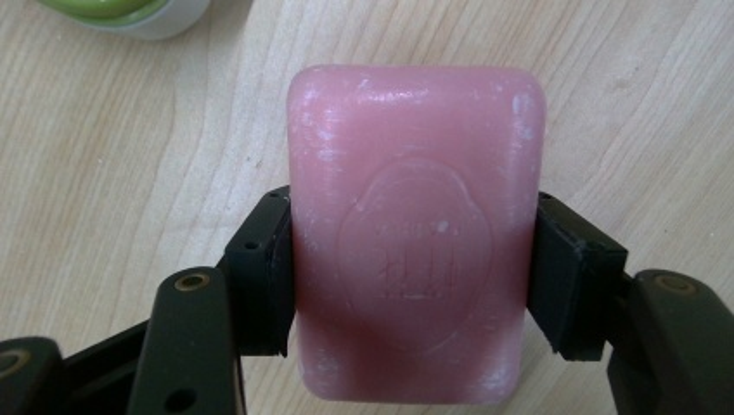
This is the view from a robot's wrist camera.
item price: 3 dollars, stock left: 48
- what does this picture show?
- a black robot gripper is holding a pink bar of what looks like soap above a light wood-grain surface.
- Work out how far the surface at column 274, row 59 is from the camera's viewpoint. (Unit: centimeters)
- About 12.1 cm from the camera.
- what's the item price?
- the item price is 3 dollars.
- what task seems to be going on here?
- gripping a pink bar
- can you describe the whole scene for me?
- a pink rounded bar with an oval stamped into it is held between two black gripper fingers. below it is a pale surface with wood grain. part of a green and white object shows at the top left.
